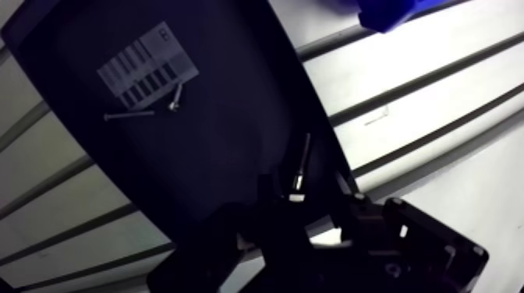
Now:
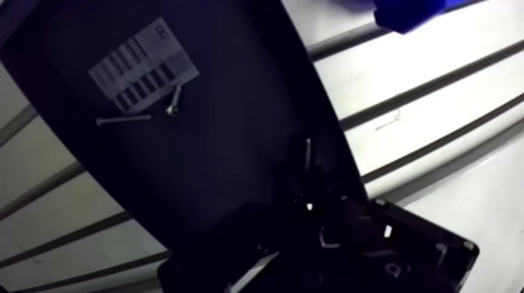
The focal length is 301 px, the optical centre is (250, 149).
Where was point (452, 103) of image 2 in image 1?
[440, 99]
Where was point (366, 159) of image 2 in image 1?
[355, 153]
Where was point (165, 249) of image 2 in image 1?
[169, 241]
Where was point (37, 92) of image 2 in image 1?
[50, 89]
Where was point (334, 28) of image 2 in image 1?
[323, 30]
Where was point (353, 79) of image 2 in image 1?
[342, 76]
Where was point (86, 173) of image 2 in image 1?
[95, 166]
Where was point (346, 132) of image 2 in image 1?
[336, 128]
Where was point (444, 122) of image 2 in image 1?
[432, 118]
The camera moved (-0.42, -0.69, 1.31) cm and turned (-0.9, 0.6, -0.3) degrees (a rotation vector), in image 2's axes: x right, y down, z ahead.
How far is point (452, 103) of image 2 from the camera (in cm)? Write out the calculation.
Same point in image 1: (440, 99)
Lens distortion: too large to triangulate
Estimated depth ≈ 17.7 cm
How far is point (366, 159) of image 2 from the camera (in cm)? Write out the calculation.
Same point in image 1: (355, 153)
Lens distortion: too large to triangulate
Estimated depth ≈ 19.4 cm
